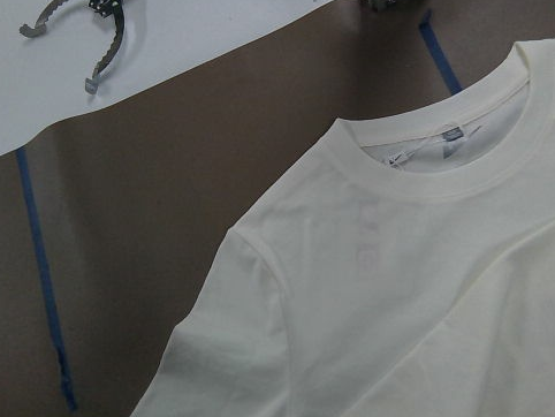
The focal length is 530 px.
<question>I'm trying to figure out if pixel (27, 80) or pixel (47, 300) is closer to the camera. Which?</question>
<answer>Closer: pixel (47, 300)</answer>
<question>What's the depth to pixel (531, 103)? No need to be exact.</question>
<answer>About 435 mm.</answer>
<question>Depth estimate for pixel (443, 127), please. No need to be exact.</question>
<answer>Its depth is about 446 mm.</answer>
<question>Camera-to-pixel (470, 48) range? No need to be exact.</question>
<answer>456 mm.</answer>
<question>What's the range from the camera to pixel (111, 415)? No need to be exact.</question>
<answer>Close to 459 mm.</answer>
